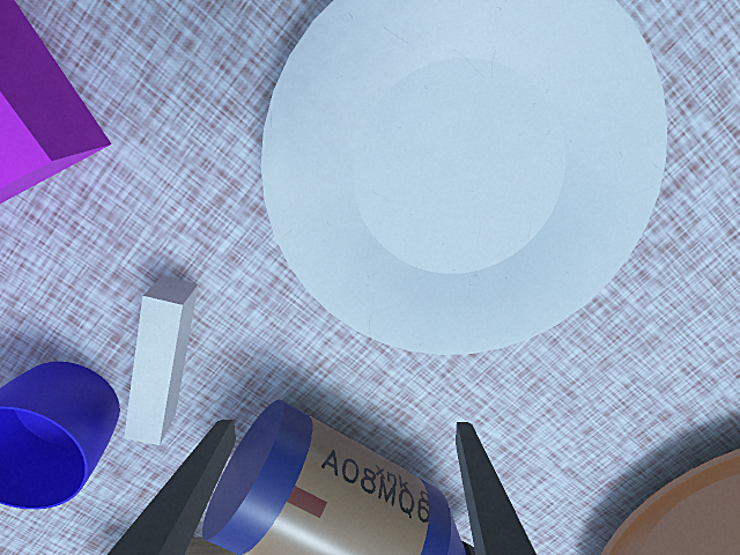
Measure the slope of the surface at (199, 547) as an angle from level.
~90 degrees

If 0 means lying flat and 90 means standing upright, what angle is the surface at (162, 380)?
~0 degrees

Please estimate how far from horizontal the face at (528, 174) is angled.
~0 degrees

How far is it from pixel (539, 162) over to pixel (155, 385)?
~19 centimeters

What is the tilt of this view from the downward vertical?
~22 degrees

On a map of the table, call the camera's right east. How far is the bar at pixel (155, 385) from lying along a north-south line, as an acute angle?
~20 degrees

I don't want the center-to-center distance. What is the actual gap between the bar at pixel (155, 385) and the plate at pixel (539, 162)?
~4 centimeters

